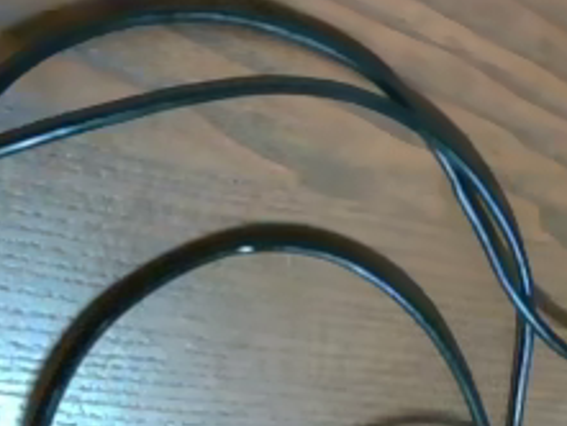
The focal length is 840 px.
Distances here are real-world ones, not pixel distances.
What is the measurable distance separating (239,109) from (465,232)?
78 millimetres

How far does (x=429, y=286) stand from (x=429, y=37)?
0.242ft

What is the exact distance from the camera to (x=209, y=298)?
0.231 metres

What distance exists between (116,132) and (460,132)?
9.3 cm

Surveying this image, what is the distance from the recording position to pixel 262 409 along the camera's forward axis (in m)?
0.245

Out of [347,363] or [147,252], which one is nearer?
[147,252]

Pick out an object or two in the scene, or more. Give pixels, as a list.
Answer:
- cables (529, 329)

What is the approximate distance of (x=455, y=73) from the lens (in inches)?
9.14

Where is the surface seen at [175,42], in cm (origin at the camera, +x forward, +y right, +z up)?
(20.9, -2.4, 4.0)

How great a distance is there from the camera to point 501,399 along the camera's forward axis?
27.2cm

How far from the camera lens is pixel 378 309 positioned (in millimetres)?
247

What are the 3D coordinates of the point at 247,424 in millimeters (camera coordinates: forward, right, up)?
(245, -10, -61)

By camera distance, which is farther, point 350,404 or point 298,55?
point 350,404

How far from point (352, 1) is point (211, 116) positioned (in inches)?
1.82

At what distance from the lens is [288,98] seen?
0.725ft

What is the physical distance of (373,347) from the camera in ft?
0.821

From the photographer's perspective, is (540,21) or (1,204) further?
(540,21)

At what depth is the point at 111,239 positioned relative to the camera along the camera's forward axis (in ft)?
0.717
